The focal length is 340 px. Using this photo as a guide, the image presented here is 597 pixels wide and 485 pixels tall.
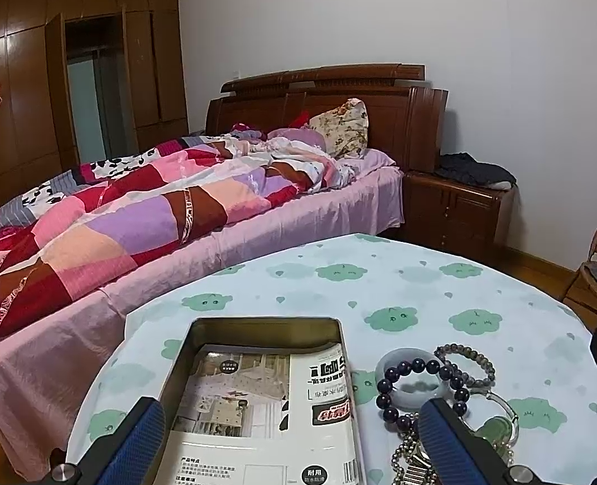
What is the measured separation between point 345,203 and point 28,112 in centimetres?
282.2

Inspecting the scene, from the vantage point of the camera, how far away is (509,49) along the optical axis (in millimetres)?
1375

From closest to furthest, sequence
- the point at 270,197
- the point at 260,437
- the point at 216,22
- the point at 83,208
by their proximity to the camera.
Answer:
the point at 260,437 → the point at 83,208 → the point at 270,197 → the point at 216,22

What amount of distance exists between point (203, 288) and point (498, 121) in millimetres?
1809

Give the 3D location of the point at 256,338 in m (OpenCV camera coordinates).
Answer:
(-0.043, 0.098, 0.339)

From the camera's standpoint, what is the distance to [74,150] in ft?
7.851

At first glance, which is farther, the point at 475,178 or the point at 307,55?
the point at 307,55

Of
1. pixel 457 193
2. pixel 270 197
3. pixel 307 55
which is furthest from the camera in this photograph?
pixel 307 55

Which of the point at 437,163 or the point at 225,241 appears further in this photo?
the point at 437,163

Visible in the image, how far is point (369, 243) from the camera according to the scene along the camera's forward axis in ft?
1.819

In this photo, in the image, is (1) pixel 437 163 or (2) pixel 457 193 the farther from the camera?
(1) pixel 437 163

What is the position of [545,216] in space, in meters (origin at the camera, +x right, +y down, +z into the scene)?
(1.343, -0.210, 1.527)

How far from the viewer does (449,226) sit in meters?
1.582

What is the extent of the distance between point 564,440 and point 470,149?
1849mm

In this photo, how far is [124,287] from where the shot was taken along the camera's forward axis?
0.791m

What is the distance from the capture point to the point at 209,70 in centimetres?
296.9

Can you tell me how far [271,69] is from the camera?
98.10 inches

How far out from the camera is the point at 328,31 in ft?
6.739

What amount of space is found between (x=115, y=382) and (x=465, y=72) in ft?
6.707

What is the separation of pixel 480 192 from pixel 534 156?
0.476 meters

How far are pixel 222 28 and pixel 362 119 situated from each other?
1854 mm

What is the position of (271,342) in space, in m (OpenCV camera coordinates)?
(-0.028, 0.102, 0.339)

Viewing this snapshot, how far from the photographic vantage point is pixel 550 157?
55.99 inches
